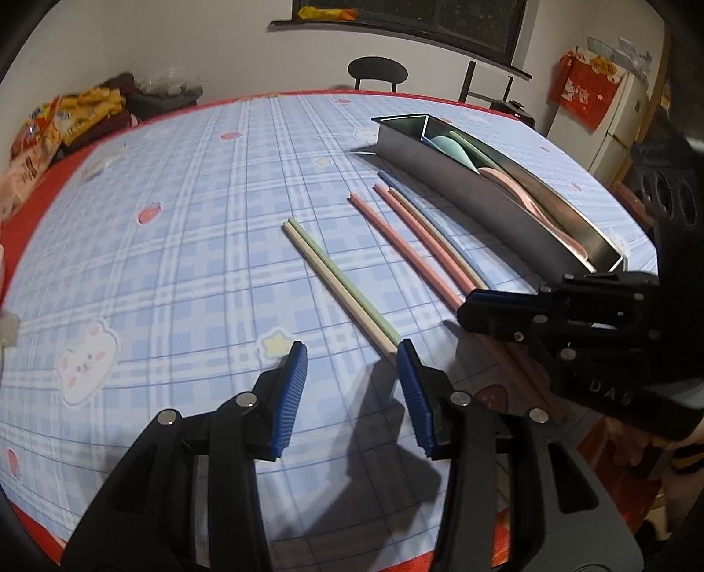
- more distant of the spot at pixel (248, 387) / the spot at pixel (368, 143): The spot at pixel (368, 143)
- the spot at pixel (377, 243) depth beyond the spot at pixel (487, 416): 11.7 centimetres
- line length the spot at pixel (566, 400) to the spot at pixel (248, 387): 18.4 centimetres
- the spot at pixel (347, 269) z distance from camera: 16.8 centimetres
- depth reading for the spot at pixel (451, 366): 13.4 centimetres
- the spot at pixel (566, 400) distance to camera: 11.6 centimetres
